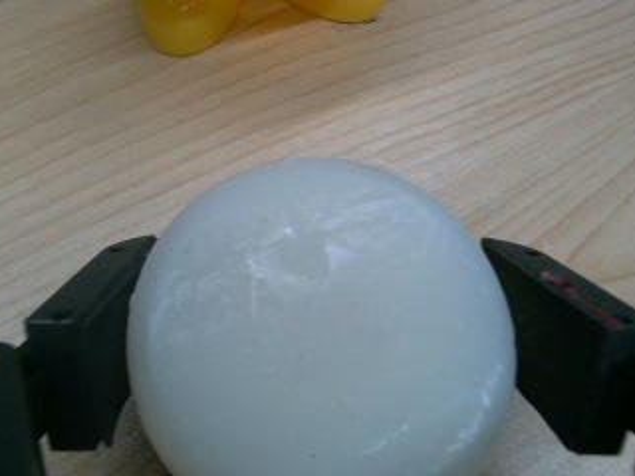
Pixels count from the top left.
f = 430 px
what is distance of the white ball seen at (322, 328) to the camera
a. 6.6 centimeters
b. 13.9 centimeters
a. 6.6 centimeters
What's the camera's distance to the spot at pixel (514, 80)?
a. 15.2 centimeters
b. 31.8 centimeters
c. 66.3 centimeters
a. 15.2 centimeters
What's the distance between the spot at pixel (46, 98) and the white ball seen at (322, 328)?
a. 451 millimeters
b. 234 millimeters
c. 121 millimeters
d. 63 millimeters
c. 121 millimeters
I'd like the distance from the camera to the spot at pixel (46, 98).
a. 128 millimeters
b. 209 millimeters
a. 128 millimeters
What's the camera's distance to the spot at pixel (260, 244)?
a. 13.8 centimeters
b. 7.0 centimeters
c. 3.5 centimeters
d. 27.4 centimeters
b. 7.0 centimeters
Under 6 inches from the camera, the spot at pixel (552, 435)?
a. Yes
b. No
a. Yes
